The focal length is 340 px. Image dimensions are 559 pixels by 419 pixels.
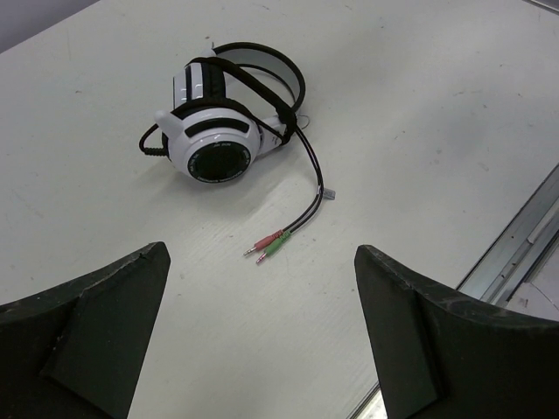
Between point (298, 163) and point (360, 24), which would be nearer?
point (298, 163)

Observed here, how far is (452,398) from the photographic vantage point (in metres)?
0.072

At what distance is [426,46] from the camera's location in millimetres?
497

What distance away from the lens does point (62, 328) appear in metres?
0.076

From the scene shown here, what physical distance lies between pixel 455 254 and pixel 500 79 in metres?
0.272

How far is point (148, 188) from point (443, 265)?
1.109 feet

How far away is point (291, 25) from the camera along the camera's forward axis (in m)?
0.530

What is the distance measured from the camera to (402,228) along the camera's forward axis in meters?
0.370

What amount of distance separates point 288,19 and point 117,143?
12.69 inches

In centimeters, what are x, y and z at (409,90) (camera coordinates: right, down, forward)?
(17.4, -15.8, 46.0)

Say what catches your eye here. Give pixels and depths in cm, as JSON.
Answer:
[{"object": "metal rail", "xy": [515, 245], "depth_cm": 35.8}, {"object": "green plug", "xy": [271, 247], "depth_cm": 36.2}]

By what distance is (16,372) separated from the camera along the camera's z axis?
63 millimetres

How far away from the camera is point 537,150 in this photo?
1.343ft

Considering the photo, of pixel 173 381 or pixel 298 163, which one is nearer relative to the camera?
pixel 173 381

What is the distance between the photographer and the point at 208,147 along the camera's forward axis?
0.337 m

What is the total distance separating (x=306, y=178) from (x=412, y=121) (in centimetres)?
15.9

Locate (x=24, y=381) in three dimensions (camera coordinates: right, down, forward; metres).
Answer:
(-0.050, 0.034, 0.065)

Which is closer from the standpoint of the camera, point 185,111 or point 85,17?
point 185,111
